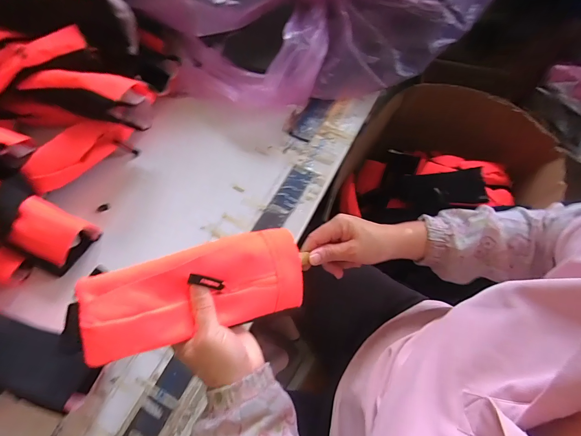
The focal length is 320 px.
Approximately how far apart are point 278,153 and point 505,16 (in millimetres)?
1181

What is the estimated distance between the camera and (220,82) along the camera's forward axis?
56.7cm

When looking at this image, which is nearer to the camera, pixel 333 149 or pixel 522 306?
pixel 522 306

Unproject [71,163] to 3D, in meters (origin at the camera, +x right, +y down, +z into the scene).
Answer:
(-0.342, -0.085, 0.505)

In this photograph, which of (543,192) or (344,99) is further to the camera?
(543,192)

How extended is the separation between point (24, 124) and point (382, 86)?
0.632 m

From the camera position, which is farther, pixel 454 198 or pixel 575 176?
pixel 575 176

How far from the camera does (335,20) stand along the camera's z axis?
1.993 ft

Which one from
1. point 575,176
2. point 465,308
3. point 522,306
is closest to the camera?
point 522,306

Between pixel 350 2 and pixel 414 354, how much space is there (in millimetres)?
569

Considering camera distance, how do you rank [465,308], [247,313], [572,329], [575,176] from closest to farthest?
[572,329], [465,308], [247,313], [575,176]

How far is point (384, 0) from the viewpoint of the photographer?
0.558m

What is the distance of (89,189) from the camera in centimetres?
52.0

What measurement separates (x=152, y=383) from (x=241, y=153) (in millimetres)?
380

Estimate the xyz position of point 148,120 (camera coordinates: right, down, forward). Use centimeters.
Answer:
(-22.9, -15.8, 52.3)

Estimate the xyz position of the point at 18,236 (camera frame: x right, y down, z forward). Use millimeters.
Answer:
(-371, 25, 440)

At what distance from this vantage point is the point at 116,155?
1.782ft

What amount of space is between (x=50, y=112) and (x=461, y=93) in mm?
983

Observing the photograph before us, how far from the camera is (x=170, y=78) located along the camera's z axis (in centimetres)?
59.4

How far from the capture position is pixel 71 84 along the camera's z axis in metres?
0.462

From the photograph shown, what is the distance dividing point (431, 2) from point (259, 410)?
652 mm

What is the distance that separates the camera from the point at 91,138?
52.1 cm

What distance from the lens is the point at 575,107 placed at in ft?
3.346
